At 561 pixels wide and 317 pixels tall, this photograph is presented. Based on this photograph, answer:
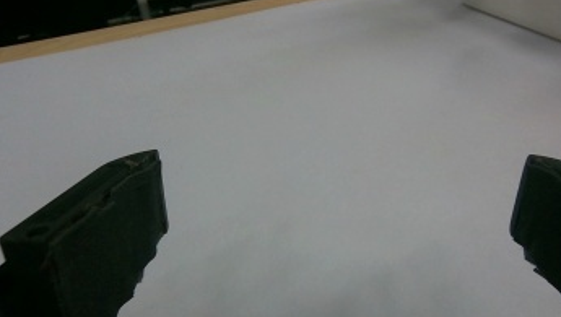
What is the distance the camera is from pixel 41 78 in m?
0.327

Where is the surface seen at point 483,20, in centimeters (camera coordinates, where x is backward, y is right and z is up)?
(-40.5, 24.6, 16.7)

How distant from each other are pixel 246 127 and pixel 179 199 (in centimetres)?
7.6

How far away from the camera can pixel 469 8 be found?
1.420 ft

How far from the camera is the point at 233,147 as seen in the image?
0.819ft

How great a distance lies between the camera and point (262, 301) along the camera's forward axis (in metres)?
0.166

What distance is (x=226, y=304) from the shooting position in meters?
0.166

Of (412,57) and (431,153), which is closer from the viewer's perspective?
(431,153)

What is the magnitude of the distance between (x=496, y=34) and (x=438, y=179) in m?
0.259

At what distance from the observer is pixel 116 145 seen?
25.5 cm

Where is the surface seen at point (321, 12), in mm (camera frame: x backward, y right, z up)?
(-434, 51, 182)

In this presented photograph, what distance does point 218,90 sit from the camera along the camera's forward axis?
30.6cm

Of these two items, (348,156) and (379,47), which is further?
(379,47)

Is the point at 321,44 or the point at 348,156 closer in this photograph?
the point at 348,156

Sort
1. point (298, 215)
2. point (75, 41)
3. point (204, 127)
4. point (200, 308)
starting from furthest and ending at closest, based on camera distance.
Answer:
1. point (75, 41)
2. point (204, 127)
3. point (298, 215)
4. point (200, 308)

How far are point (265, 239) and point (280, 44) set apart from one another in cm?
23.9

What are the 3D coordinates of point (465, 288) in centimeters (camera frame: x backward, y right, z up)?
(-16.6, 9.0, -6.3)

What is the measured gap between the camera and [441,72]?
12.47 inches

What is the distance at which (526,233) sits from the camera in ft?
0.258

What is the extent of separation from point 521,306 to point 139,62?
35.1cm

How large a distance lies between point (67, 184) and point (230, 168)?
0.100 metres

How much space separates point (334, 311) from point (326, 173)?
0.294 ft

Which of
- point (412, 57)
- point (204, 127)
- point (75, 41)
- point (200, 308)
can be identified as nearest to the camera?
point (200, 308)
